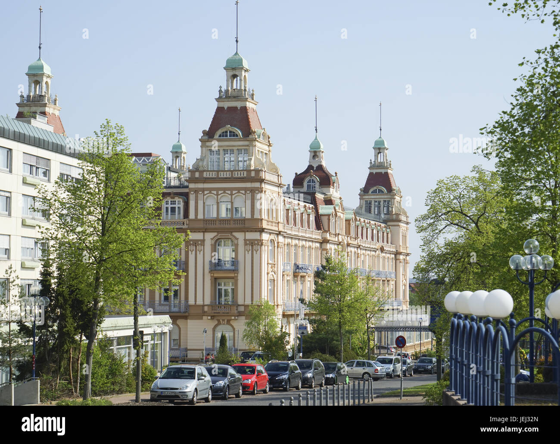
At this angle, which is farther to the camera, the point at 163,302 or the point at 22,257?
the point at 163,302

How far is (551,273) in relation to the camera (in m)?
31.8

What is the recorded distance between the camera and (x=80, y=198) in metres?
33.1

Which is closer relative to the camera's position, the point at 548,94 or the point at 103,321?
the point at 548,94

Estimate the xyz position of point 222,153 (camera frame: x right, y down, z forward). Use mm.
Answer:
(-4777, -5665, 73375)

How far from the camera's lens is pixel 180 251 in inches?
2940

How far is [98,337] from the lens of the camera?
135ft

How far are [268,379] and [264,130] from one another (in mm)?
33955

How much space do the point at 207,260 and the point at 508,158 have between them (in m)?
43.5

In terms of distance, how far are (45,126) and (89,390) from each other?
27353 millimetres

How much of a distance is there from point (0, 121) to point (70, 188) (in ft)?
54.4

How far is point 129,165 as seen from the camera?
33312 mm

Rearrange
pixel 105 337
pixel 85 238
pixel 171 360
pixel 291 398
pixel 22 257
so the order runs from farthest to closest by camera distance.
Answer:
pixel 171 360, pixel 22 257, pixel 105 337, pixel 85 238, pixel 291 398

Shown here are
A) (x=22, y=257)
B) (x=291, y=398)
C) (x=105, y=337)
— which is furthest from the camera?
(x=22, y=257)

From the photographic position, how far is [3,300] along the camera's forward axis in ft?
115

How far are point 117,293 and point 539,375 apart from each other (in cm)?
1532

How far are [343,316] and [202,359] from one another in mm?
13037

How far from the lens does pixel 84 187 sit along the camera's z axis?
33.2m

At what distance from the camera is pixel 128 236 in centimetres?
3294

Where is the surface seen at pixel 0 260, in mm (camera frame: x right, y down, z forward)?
(-15523, 2139, 49375)

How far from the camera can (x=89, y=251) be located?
33.4 meters

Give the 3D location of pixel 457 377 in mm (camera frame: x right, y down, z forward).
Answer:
(4367, 3847, 21922)

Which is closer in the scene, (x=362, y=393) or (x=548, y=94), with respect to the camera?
(x=548, y=94)
